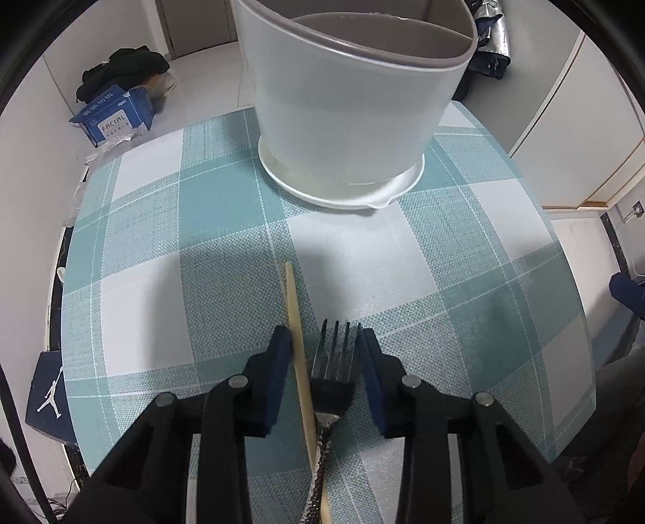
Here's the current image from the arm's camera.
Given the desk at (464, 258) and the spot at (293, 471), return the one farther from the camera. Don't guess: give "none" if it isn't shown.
The desk at (464, 258).

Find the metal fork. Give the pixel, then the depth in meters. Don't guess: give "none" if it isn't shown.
(333, 393), 0.127 m

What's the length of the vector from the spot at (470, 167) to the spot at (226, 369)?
Approx. 0.301 m.

